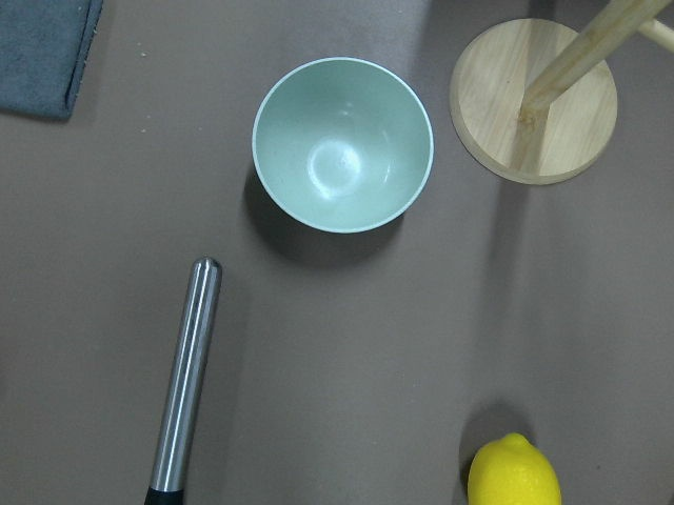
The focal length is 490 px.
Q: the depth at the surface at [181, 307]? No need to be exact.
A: 39cm
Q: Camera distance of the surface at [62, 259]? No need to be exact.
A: 39cm
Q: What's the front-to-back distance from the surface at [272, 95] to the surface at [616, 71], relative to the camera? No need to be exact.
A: 8cm
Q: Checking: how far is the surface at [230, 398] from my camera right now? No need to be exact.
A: 38cm
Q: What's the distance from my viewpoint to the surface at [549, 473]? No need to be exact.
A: 34cm
